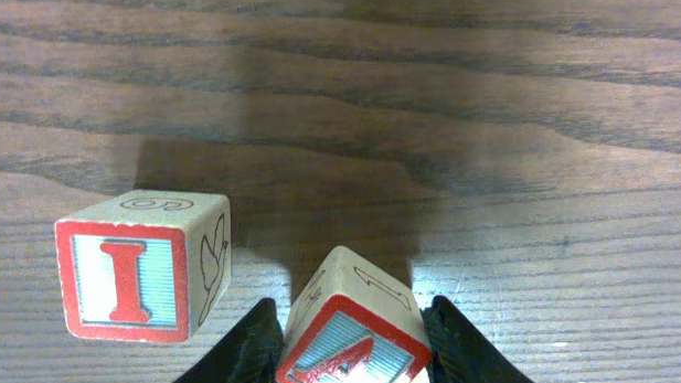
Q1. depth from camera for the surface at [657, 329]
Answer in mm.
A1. around 115 mm

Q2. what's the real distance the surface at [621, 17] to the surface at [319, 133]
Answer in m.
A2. around 0.088 m

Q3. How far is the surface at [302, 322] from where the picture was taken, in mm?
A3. around 87 mm

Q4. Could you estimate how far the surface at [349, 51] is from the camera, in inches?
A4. around 3.9 in

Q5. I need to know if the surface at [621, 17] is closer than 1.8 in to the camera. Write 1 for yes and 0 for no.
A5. 0

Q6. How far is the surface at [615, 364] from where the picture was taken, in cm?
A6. around 11.8 cm

